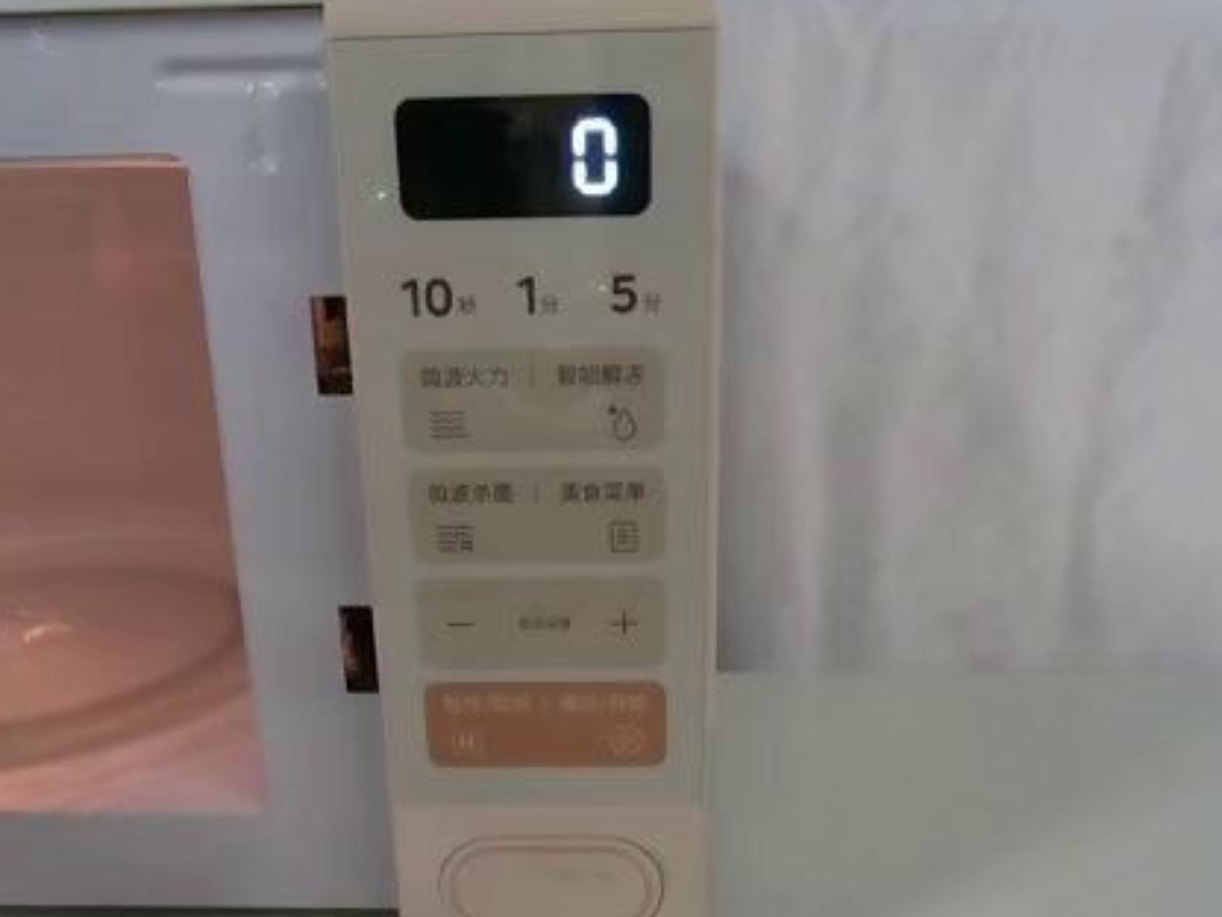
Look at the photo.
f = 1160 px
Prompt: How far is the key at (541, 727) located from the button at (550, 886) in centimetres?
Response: 4.5 cm.

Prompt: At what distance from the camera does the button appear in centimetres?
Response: 29.6 cm.

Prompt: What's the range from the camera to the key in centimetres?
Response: 28.0 cm.

